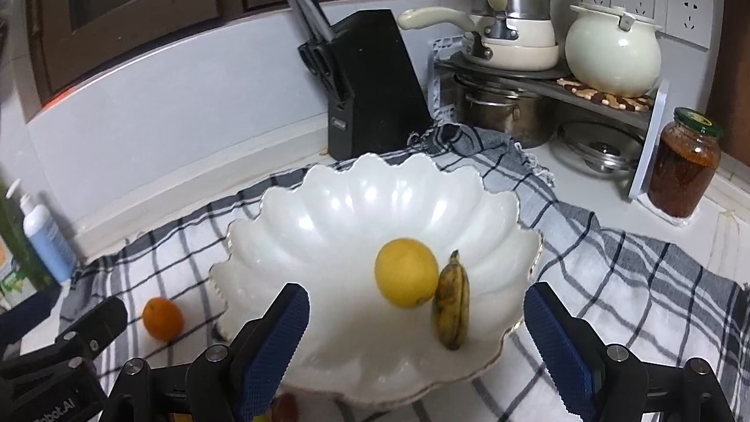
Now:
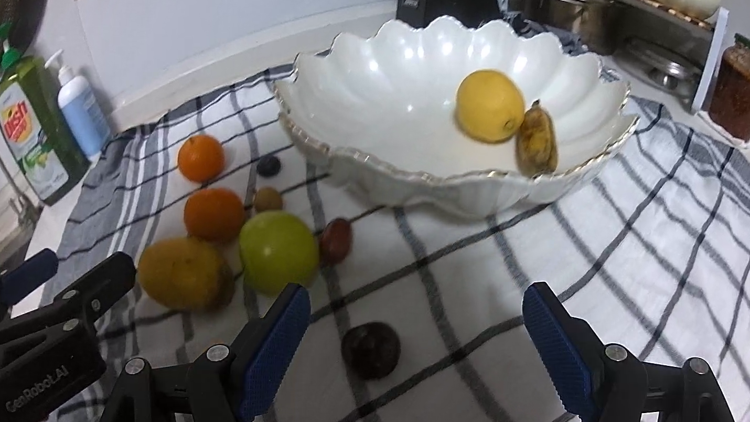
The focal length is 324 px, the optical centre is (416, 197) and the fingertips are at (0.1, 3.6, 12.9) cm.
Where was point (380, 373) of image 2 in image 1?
out of view
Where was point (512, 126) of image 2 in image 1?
[425, 299]
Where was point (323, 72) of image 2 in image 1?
[255, 237]
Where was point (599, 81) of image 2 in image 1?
[516, 227]
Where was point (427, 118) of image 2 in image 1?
[356, 276]
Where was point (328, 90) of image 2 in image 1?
[262, 255]
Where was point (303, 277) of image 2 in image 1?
out of view
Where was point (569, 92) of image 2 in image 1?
[486, 237]
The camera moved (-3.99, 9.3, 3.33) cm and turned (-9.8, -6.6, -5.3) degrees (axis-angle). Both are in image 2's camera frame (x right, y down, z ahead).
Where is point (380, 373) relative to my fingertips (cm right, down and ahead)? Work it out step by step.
In image 1: out of view, so can't triangulate
Estimated depth ≈ 13.5 cm
Right of the camera ≈ -1.7 cm
Down from the camera ≈ 8.2 cm
From the fingertips = (right, down, depth) - fingertips = (-1.7, 8.2, 13.5) - (0.1, 3.6, 12.9) = (-1.8, 4.6, 0.6) cm
If I closed now, would that point be between the fingertips? no
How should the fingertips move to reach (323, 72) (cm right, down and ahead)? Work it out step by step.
In image 1: (255, 237)
Lens distortion: too large to triangulate
Estimated depth ≈ 28.2 cm
Right of the camera ≈ -8.8 cm
Down from the camera ≈ -11.8 cm
From the fingertips = (right, down, depth) - fingertips = (-8.8, -11.8, 28.2) - (0.1, 3.6, 12.9) = (-8.9, -15.4, 15.3) cm
If I closed now, would that point be between the fingertips? no
